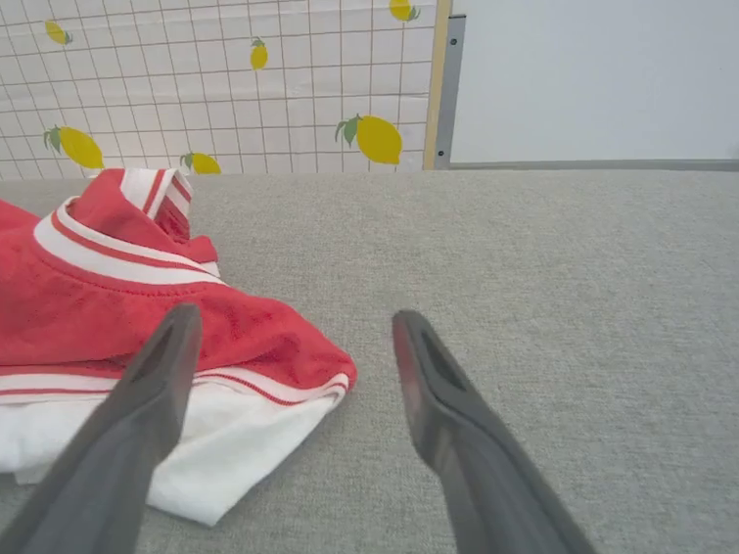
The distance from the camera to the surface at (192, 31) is 0.766 meters.
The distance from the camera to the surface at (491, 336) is 0.236 meters.
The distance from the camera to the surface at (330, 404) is 0.178 meters.
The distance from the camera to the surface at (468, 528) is 0.075 meters.
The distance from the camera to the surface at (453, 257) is 0.290 meters.
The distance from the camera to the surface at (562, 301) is 0.259 meters.
